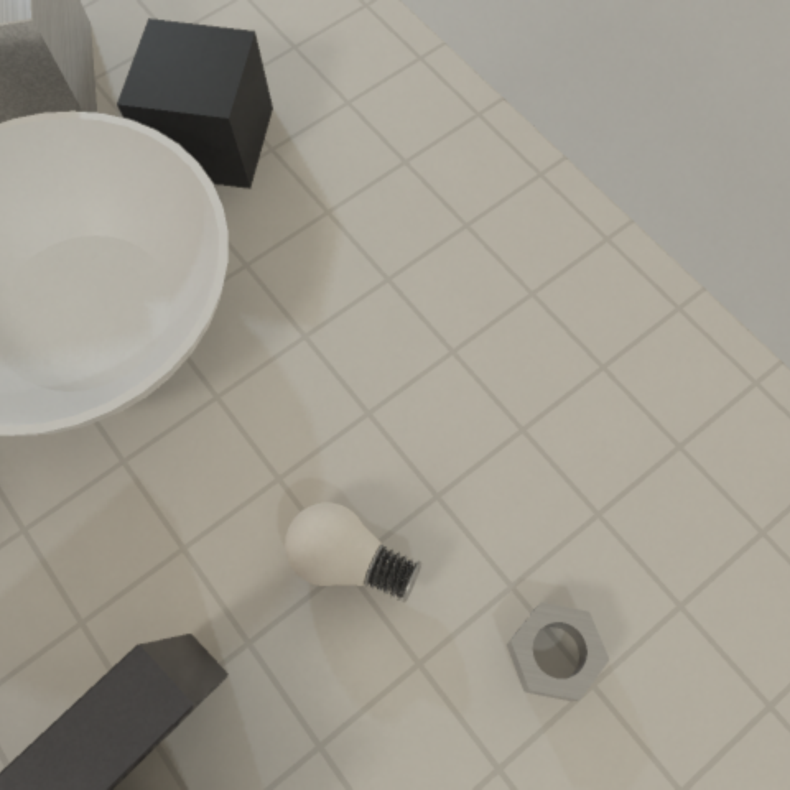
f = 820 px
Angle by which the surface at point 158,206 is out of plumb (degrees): 40 deg
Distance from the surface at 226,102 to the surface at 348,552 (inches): 6.4 in
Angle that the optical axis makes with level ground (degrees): 68 deg
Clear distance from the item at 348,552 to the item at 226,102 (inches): 5.3 in
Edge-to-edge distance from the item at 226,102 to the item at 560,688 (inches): 7.5 in
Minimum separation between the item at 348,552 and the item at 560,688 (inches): 1.3 in
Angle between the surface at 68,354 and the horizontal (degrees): 0 deg
